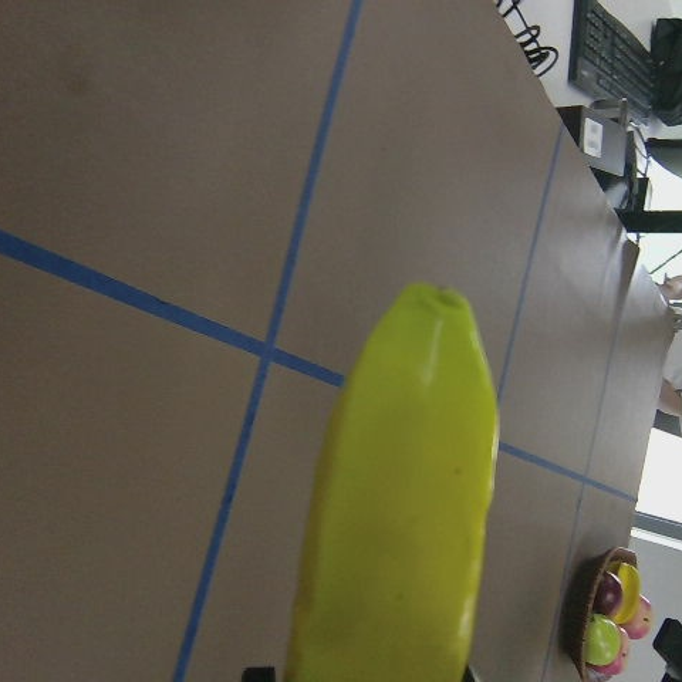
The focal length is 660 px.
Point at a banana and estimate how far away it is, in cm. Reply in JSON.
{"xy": [402, 489], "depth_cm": 11.3}
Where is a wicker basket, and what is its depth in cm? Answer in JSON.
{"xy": [586, 581], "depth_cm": 111.6}
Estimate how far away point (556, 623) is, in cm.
103.5
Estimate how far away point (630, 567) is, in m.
1.152
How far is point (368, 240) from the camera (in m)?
0.525
